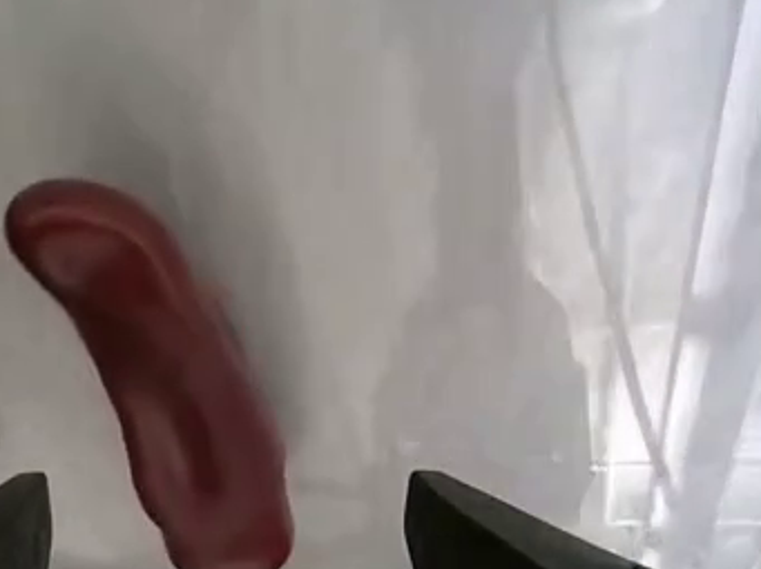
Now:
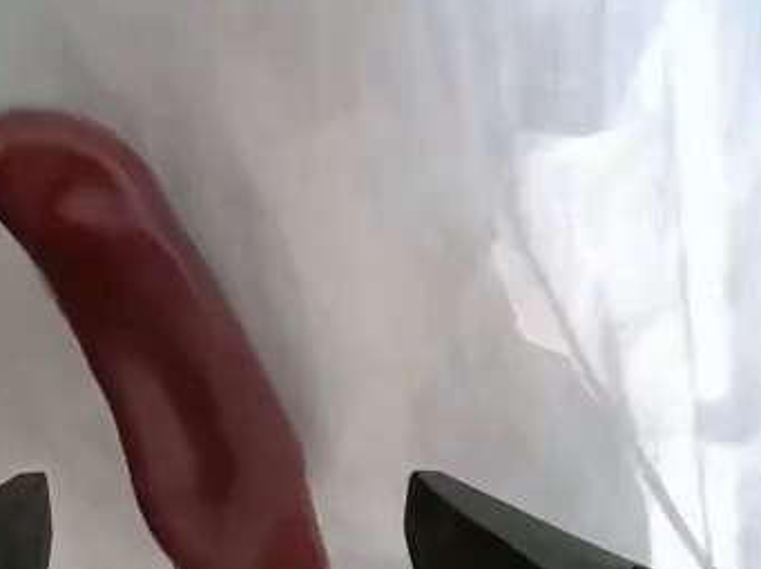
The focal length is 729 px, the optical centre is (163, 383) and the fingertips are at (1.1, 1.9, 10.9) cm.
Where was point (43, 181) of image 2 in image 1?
[73, 250]
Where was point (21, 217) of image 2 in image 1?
[53, 270]
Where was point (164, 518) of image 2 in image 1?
[155, 503]
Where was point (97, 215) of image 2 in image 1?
[120, 282]
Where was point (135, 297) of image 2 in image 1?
[148, 350]
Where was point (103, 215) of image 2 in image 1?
[126, 283]
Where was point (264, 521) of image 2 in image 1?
[241, 512]
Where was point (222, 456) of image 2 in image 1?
[209, 467]
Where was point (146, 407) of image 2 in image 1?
[149, 426]
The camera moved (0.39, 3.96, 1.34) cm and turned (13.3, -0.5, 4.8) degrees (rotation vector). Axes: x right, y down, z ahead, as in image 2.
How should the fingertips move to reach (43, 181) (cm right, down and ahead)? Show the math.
In image 1: (73, 250)
Lens distortion: small
Corrected for the turn = (73, 250) rotated by (-13.3, 0.5, -4.8) degrees = (77, 428)
Disparity in y = 428 - 181 = 247 px
Pixels from centre = 428 - 383 = 45 px
Depth = (focal length * move down - pixels from centre * move ahead) / disparity = (729 * 3.96 - 45 * 1.34) / 247 = (2886.84 - 60.3) / 247 = 2826.54 / 247 = 11.4 cm
Right of the camera = (x - centre x) * depth / focal length = (43 - 163) * 11.4 / 729 = -1.9 cm
Down from the camera = (y - centre y) * depth / focal length = (181 - 383) * 11.4 / 729 = -3.2 cm
Offset = (right, down, depth) - fingertips = (-1.9, -3.2, 11.4) - (1.1, 1.9, 10.9) = (-3.0, -5.1, 0.5) cm
Would the fingertips close on that exact spot? no
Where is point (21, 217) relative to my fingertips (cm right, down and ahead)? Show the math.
In image 1: (53, 270)
Lens distortion: small
Corrected for the turn = (53, 270) rotated by (-13.3, 0.5, -4.8) degrees = (58, 449)
Disparity in y = 449 - 217 = 232 px
Pixels from centre = 449 - 383 = 66 px
Depth = (focal length * move down - pixels from centre * move ahead) / disparity = (729 * 3.96 - 66 * 1.34) / 232 = (2886.84 - 88.44) / 232 = 2798.4 / 232 = 12.1 cm
Right of the camera = (x - centre x) * depth / focal length = (21 - 163) * 12.1 / 729 = -2.4 cm
Down from the camera = (y - centre y) * depth / focal length = (217 - 383) * 12.1 / 729 = -2.8 cm
Offset = (right, down, depth) - fingertips = (-2.4, -2.8, 12.1) - (1.1, 1.9, 10.9) = (-3.5, -4.7, 1.2) cm
Would the fingertips close on that exact spot? no
